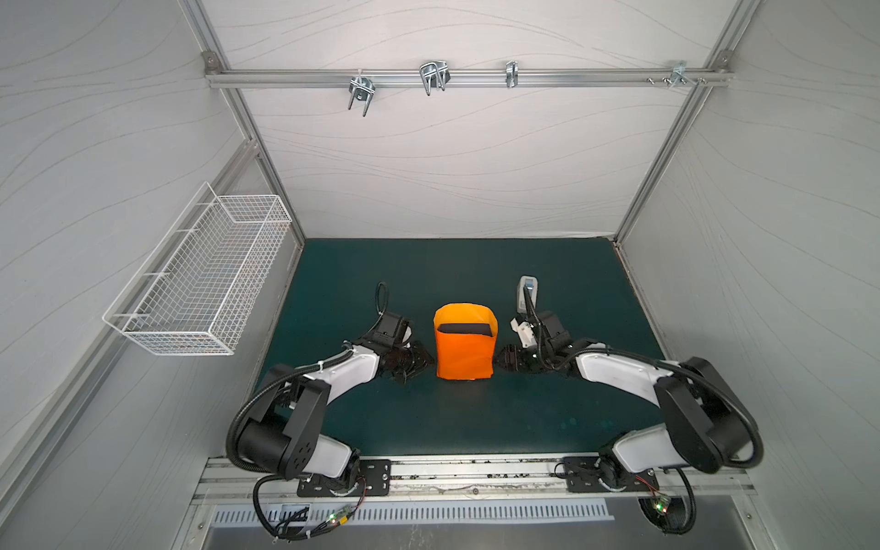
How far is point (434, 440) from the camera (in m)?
0.802
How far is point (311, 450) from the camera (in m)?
0.467
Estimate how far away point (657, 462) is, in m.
0.563
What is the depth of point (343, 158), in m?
1.017
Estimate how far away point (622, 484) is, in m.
0.681
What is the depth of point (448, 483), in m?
0.748
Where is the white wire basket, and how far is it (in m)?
(200, 288), 0.703 m
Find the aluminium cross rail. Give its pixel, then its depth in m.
(703, 76), 0.808 m
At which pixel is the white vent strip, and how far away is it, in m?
(567, 511), 0.717 m
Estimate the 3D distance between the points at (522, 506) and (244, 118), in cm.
116.8
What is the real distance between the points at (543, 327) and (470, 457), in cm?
35.6
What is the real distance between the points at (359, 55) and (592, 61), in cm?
57.0
